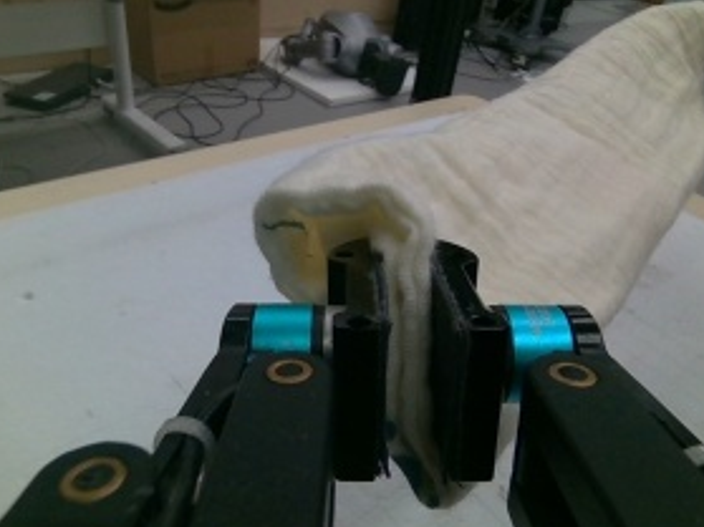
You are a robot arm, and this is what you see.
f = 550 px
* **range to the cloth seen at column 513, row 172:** 18cm
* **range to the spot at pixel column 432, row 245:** 12cm
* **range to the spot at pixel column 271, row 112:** 219cm
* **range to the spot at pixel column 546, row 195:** 18cm
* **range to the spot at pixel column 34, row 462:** 24cm
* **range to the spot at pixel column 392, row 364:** 10cm
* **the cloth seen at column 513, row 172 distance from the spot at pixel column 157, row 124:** 185cm
